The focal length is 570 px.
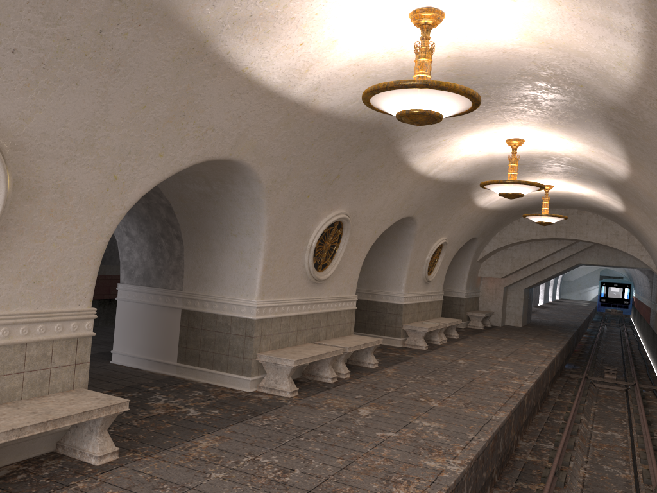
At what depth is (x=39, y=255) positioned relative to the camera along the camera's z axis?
185 inches

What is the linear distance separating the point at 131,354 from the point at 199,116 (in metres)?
4.69

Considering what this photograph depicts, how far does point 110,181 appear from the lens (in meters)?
5.04

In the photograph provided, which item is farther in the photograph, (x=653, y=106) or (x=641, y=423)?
(x=641, y=423)

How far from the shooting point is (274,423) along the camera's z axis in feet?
20.6

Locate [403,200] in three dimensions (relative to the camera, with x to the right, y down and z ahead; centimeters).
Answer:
(140, -85, 1060)

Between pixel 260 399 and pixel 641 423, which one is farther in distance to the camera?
pixel 641 423

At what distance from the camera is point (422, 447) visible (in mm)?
5844

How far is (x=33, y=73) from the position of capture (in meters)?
3.94

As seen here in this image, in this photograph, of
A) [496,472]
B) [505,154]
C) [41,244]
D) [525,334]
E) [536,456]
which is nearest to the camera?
[41,244]

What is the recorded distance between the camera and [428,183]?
1065 centimetres

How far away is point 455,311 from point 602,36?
1479 cm

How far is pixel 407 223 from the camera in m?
12.1

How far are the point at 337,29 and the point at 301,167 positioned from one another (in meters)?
2.43

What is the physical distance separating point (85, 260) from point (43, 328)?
686 mm

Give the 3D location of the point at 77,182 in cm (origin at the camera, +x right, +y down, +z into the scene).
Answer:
(-210, -53, 477)

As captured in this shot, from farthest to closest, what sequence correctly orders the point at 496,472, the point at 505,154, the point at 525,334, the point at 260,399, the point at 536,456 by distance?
the point at 525,334 > the point at 505,154 > the point at 536,456 > the point at 496,472 > the point at 260,399

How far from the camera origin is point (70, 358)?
5082mm

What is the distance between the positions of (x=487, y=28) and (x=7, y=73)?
12.6 feet

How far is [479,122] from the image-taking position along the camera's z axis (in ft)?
26.9

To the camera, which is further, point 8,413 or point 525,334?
point 525,334

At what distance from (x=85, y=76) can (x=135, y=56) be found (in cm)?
40

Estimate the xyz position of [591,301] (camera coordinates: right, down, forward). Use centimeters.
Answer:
(2376, 495, 5133)
